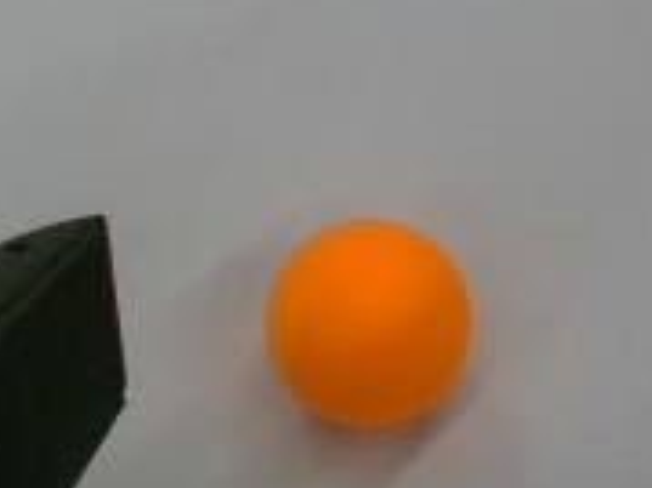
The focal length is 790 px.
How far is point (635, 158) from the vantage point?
20.6cm

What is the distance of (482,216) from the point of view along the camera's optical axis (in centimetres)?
19.4

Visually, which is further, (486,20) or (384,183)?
(486,20)

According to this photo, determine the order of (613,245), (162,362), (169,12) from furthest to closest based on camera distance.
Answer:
(169,12) > (613,245) > (162,362)

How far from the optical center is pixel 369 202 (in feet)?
0.640

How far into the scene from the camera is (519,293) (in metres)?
0.184

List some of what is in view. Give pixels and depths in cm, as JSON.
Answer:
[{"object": "small orange ball", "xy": [366, 325], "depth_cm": 14.2}]

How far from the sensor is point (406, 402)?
14.8 centimetres

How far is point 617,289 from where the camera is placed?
0.186m

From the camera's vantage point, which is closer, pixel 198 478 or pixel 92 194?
pixel 198 478

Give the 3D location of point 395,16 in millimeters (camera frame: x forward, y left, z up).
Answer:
(227, -20, 66)

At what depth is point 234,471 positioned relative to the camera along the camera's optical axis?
160mm

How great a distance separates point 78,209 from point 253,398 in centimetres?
6.2

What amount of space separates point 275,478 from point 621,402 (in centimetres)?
7.7

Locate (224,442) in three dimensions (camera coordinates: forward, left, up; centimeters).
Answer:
(16.4, 2.0, -4.0)

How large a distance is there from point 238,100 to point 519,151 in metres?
0.075

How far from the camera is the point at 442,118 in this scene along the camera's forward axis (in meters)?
0.209

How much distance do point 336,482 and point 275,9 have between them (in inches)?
5.23
